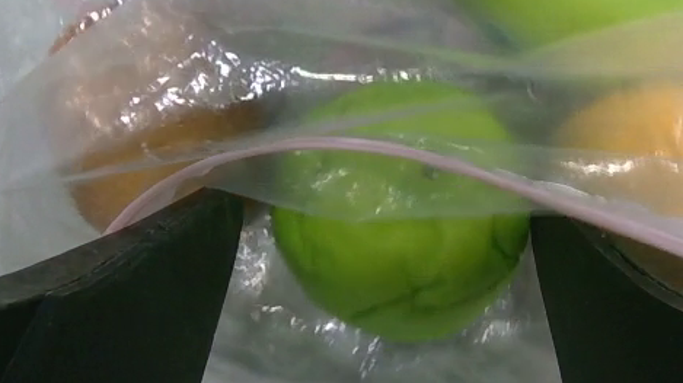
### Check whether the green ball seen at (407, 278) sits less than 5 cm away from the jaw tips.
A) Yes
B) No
A

